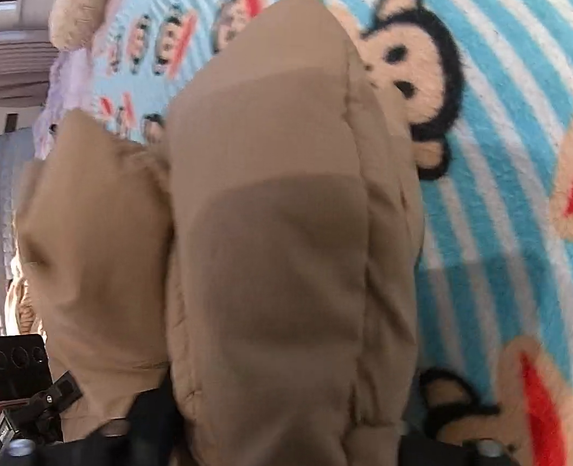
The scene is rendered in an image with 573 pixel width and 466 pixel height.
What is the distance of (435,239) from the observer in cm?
9.2

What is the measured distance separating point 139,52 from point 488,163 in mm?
318

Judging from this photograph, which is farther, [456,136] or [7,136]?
[7,136]

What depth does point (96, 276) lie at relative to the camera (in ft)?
0.296

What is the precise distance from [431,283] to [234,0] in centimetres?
18.4

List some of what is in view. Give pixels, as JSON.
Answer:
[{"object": "blanket", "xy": [534, 126]}]

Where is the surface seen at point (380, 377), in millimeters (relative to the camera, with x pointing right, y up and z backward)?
(21, -31, -66)

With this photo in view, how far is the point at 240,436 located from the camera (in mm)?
63

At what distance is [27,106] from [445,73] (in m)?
2.533

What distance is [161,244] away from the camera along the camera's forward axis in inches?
3.88

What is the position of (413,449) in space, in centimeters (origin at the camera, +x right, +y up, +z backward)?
(3.5, -5.4, -6.8)

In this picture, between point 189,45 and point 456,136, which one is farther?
point 189,45

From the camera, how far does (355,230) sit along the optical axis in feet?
0.223

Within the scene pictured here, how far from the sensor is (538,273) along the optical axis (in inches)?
2.68

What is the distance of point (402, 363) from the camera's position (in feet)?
0.223

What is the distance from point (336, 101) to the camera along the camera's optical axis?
0.073 meters

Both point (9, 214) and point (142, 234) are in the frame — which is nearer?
point (142, 234)
